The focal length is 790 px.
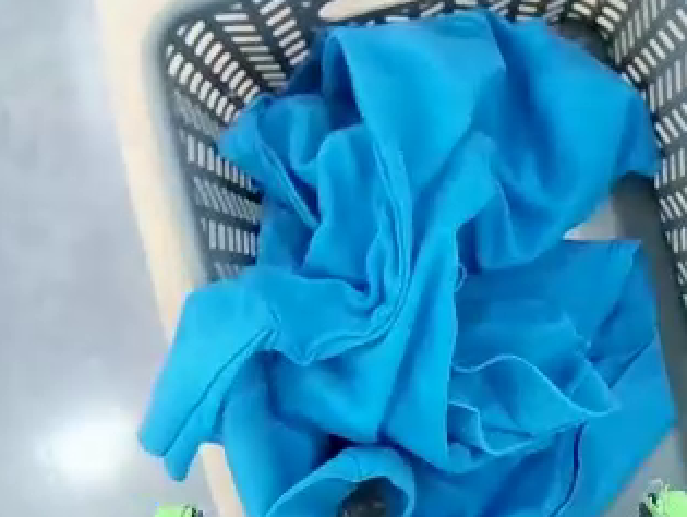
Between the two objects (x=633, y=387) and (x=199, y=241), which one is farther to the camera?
(x=633, y=387)

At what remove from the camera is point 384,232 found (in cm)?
28.6

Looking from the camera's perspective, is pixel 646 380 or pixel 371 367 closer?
pixel 371 367

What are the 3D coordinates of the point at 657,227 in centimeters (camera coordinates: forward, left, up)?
(38.9, -16.3, 1.7)

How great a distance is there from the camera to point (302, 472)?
0.995 ft

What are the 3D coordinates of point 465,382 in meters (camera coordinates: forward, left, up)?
(0.310, -0.048, -0.050)

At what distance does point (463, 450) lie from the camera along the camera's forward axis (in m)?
0.308

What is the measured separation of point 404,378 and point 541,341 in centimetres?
6.4

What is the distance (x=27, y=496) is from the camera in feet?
4.358

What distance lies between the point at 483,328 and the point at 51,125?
3.986 feet

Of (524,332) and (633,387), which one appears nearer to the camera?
(524,332)

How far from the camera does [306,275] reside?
317 millimetres

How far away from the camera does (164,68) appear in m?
0.304

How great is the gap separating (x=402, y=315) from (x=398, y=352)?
0.014 metres

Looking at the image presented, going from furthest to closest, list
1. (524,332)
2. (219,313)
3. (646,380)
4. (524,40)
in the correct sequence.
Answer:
1. (646,380)
2. (524,40)
3. (524,332)
4. (219,313)

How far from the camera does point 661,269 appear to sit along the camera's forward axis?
1.270 feet

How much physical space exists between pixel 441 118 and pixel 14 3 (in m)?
1.359

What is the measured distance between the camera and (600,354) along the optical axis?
14.90 inches

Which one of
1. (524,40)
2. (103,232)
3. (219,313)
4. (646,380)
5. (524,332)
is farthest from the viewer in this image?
(103,232)

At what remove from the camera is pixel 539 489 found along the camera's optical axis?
35.4cm

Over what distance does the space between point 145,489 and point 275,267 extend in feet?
3.531

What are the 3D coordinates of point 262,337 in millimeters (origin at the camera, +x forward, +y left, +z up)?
(283, 29, -28)

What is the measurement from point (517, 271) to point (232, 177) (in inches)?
5.50
